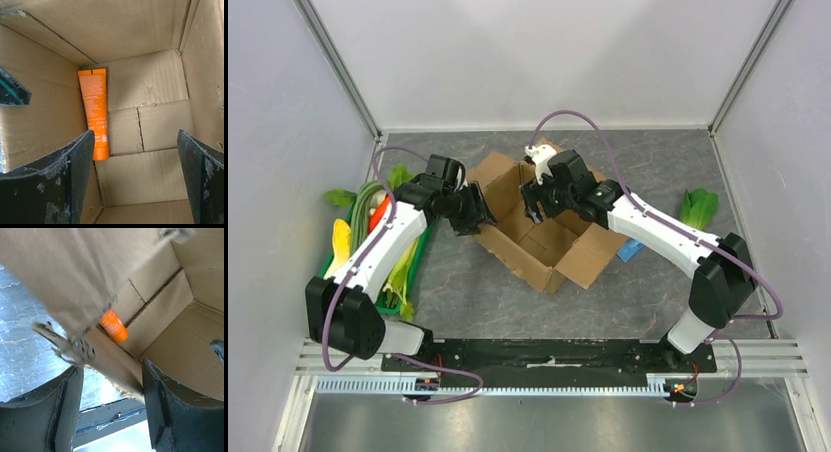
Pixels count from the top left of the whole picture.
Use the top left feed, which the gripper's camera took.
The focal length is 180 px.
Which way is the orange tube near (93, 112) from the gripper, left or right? Left
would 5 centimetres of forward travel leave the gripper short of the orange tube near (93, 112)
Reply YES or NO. YES
